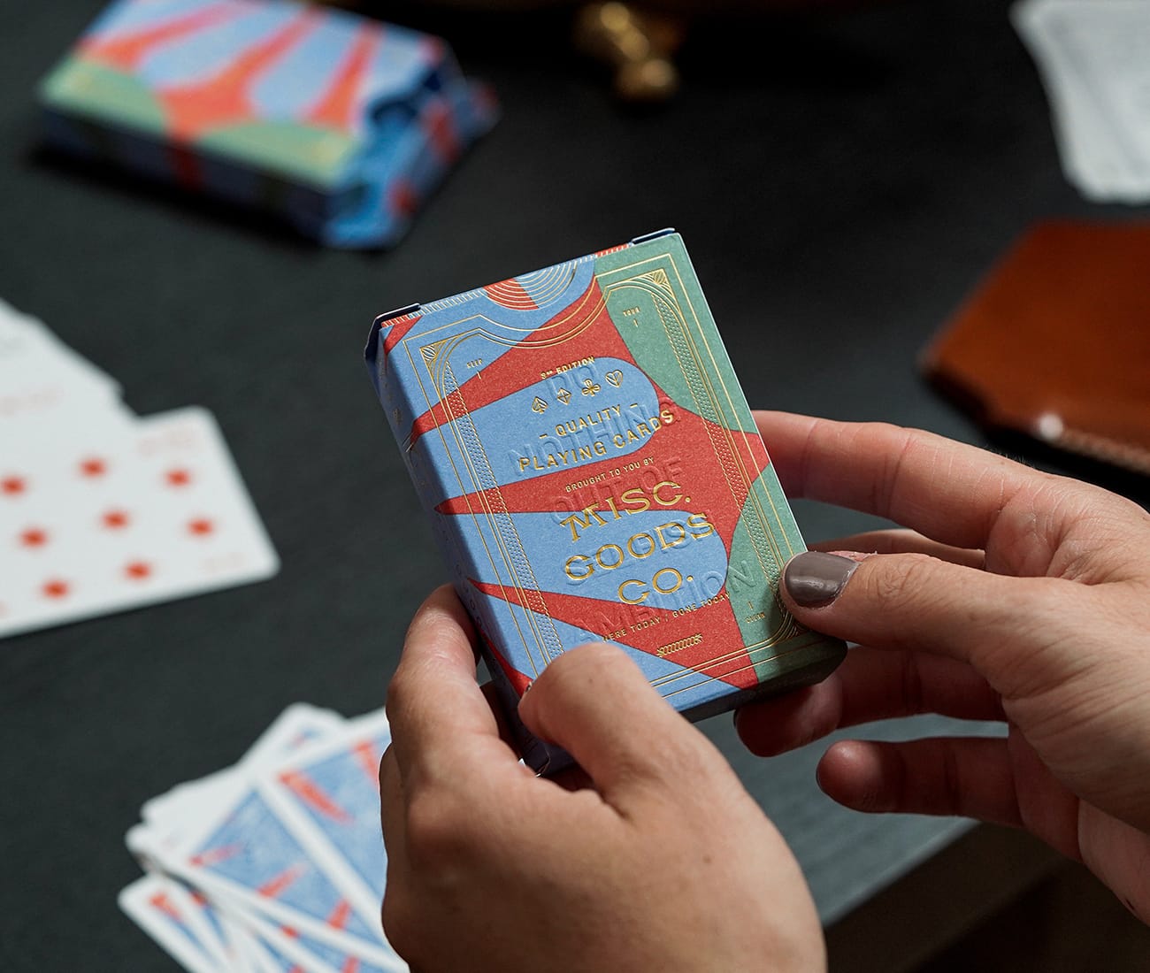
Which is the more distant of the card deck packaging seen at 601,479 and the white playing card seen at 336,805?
the white playing card

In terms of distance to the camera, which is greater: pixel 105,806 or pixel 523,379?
pixel 105,806

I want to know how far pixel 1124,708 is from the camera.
357mm

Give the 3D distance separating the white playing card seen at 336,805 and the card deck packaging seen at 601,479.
146mm

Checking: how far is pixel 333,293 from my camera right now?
612mm

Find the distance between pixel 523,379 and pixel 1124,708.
131mm

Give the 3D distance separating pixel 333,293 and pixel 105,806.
199mm

